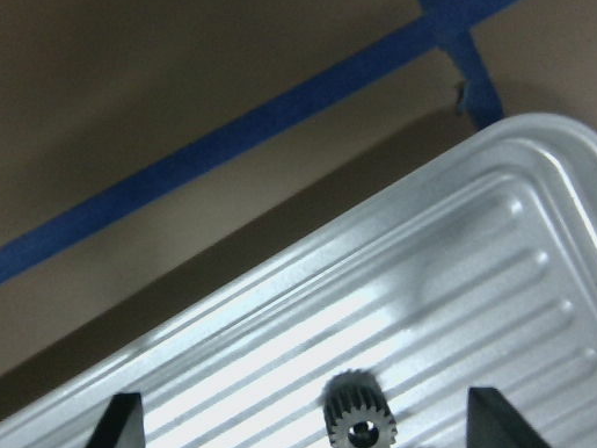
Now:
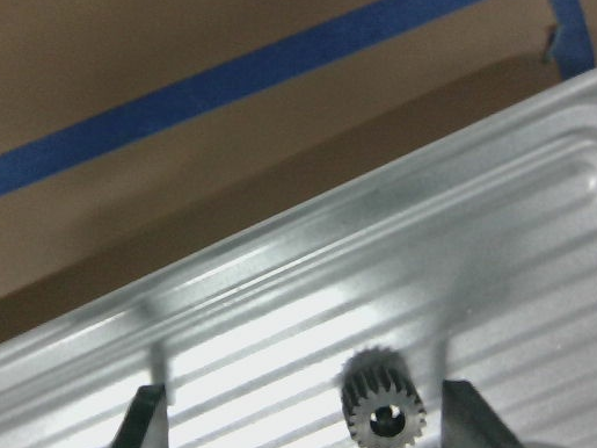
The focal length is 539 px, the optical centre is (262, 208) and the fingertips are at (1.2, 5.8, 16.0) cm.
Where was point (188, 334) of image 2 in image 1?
[180, 380]
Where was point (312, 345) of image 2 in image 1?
[291, 375]
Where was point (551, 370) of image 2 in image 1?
[501, 373]
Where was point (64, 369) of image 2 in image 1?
[78, 421]
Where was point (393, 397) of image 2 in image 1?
[364, 414]
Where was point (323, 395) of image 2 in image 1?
[307, 417]
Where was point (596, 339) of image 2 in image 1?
[536, 343]
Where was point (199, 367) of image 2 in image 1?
[194, 406]
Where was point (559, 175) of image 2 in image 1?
[483, 208]
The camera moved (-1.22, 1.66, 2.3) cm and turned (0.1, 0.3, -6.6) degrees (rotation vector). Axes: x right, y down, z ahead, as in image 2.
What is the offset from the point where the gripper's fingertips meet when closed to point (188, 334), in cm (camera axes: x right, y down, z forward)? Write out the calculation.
Same point in image 1: (180, 380)
Lens distortion: small
Corrected for the turn = (180, 380) rotated by (-0.1, -0.3, 6.6) degrees = (158, 370)
Parallax in y = 370 - 334 = 36 px
Pixels from centre = 370 - 208 = 162 px
Depth = (focal length * move down - pixels from centre * move ahead) / parallax = (539 * 1.66 - 162 * 2.3) / 36 = (894.74 - 372.6) / 36 = 522.14 / 36 = 14.5 cm
Right of the camera = (x - centre x) * depth / focal length = (188 - 262) * 14.5 / 539 = -2.0 cm
Down from the camera = (y - centre y) * depth / focal length = (334 - 208) * 14.5 / 539 = 3.4 cm
From the fingertips = (right, down, depth) - fingertips = (-2.0, 3.4, 14.5) - (1.2, 5.8, 16.0) = (-3.2, -2.4, -1.5) cm
Between the fingers? no
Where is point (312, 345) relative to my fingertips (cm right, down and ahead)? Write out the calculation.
Same point in image 1: (291, 375)
Lens distortion: small
Corrected for the turn = (291, 375) rotated by (-0.1, -0.3, 6.6) degrees = (269, 378)
Parallax in x = 269 - 312 = -43 px
Pixels from centre = 269 - 262 = 7 px
Depth = (focal length * move right - pixels from centre * move ahead) / parallax = (539 * (-1.22) - 7 * 2.3) / (-43) = (-657.58 - 16.1) / (-43) = -673.68 / (-43) = 15.7 cm
Right of the camera = (x - centre x) * depth / focal length = (312 - 262) * 15.7 / 539 = 1.5 cm
Down from the camera = (y - centre y) * depth / focal length = (345 - 208) * 15.7 / 539 = 4.0 cm
From the fingertips = (right, down, depth) - fingertips = (1.5, 4.0, 15.7) - (1.2, 5.8, 16.0) = (0.3, -1.8, -0.3) cm
Between the fingers? no
